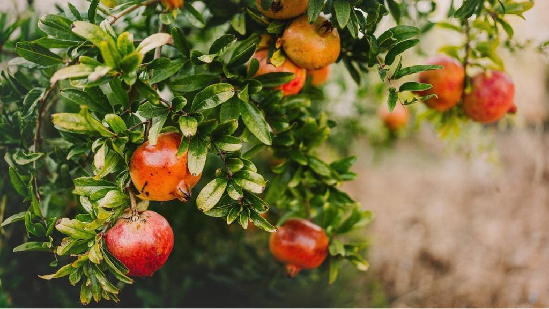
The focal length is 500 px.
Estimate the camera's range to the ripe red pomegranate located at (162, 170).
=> It's roughly 56.6 centimeters from the lens.
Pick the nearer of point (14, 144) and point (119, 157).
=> It looks like point (119, 157) is nearer.
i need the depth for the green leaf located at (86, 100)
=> I'd say 58.9 centimeters.
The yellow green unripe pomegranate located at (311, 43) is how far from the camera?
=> 63.3 centimeters from the camera.
